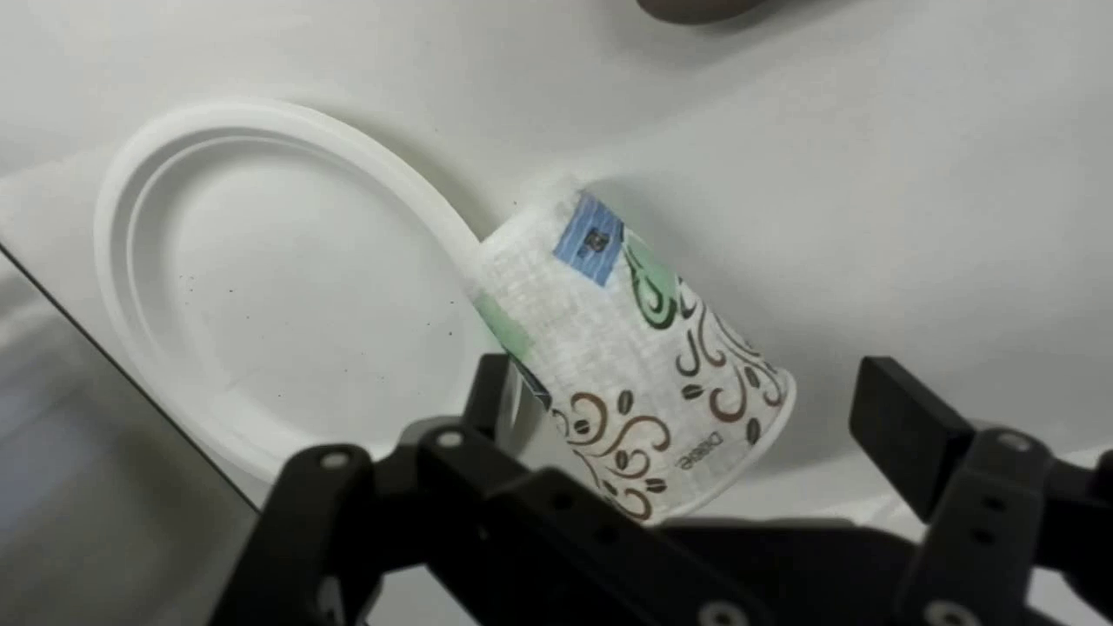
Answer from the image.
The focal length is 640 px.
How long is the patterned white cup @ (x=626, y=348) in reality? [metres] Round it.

about 0.11 m

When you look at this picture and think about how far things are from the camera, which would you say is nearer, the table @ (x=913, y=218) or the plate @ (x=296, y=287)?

the table

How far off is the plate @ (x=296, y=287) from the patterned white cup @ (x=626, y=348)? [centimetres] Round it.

about 20 cm

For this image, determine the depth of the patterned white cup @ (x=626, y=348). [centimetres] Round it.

about 21 cm

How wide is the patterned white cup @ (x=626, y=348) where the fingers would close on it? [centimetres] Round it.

about 7 cm

